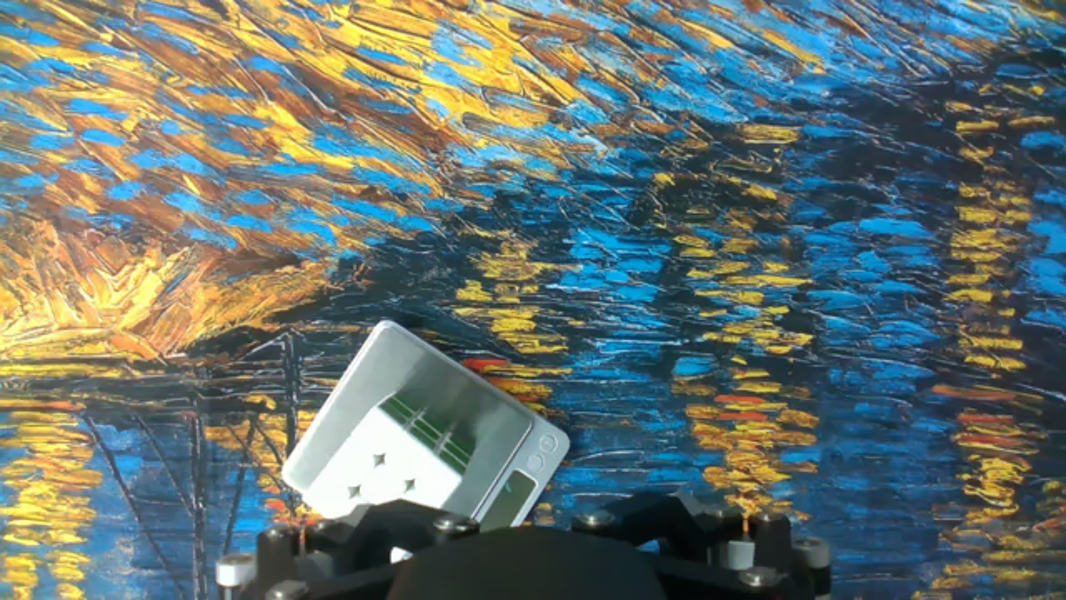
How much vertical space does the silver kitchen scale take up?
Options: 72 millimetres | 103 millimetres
72 millimetres
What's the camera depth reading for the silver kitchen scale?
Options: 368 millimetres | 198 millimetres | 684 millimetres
368 millimetres
